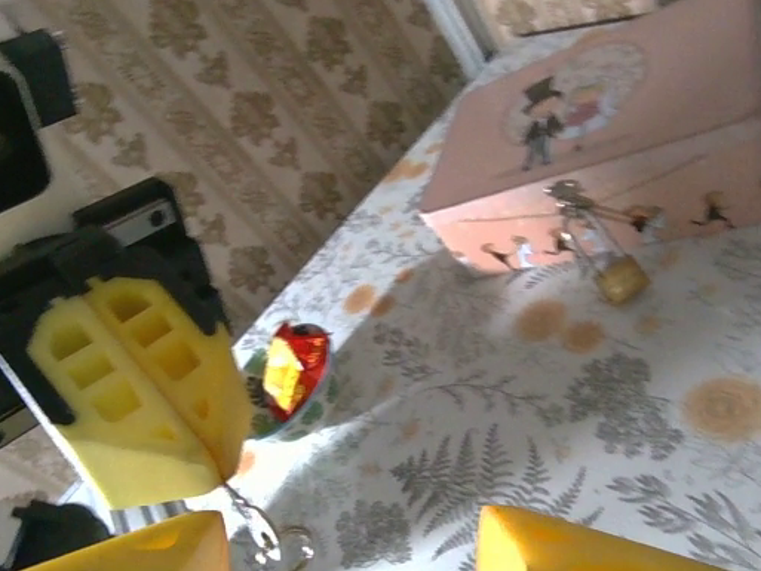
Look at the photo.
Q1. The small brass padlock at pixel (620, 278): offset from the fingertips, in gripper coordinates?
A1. right: 0.186 m, down: 0.077 m, forward: 0.295 m

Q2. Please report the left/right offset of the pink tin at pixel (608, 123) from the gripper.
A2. right: 0.177 m

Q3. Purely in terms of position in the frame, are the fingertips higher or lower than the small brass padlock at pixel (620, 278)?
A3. lower

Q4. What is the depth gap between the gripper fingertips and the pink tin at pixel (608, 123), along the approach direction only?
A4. approx. 0.337 m

